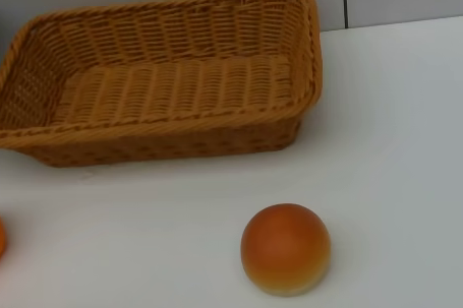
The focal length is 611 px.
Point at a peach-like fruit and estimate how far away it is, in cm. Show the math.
Position in the image: (285, 249)
Edges: (285, 203), (285, 295)
Size in pixels = 295 − 203 = 92 px
Actual size ≈ 6.5 cm
Distance = focal length × actual size ÷ size in pixels = 611 × 6.5 ÷ 92 = 43.2 cm
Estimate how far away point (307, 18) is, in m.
0.562
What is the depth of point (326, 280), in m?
0.444
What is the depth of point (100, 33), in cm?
62.7
